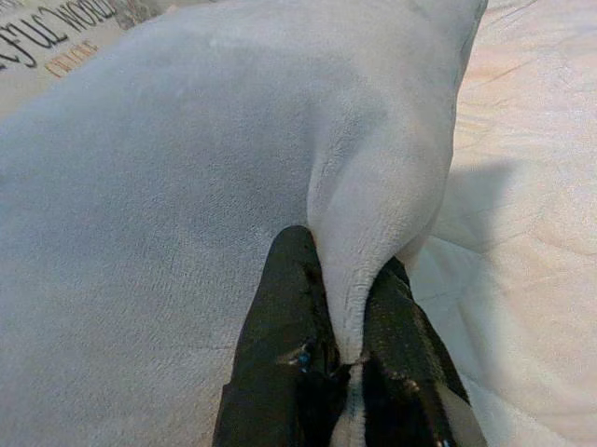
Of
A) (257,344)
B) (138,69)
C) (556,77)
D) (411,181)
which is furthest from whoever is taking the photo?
(556,77)

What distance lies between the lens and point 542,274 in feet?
0.863

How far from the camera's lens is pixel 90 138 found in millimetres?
119

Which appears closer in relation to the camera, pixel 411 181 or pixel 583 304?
pixel 411 181

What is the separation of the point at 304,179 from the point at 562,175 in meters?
0.306

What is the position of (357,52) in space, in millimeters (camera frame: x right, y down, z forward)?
(20, -56, 124)

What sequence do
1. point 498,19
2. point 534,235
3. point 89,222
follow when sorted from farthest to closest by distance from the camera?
point 498,19, point 534,235, point 89,222

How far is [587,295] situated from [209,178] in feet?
0.840

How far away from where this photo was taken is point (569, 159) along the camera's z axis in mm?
324

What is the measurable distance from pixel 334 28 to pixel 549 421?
230 mm

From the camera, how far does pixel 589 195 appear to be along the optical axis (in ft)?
0.954

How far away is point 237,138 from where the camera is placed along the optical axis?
4.42 inches

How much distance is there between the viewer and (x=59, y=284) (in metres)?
0.098

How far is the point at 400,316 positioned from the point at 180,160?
0.079m

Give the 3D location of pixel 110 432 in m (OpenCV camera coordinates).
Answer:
(-0.039, 0.045, 0.080)

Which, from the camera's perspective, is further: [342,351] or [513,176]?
[513,176]

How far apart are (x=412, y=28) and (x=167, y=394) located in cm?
14.9

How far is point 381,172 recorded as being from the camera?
8.5 cm

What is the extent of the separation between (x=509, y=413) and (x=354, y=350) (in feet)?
0.692

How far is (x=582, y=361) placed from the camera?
21.8 centimetres

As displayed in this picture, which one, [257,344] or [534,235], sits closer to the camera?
[257,344]

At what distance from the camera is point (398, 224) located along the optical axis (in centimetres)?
7.5

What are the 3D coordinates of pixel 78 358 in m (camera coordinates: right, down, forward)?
(-0.051, 0.032, 0.088)
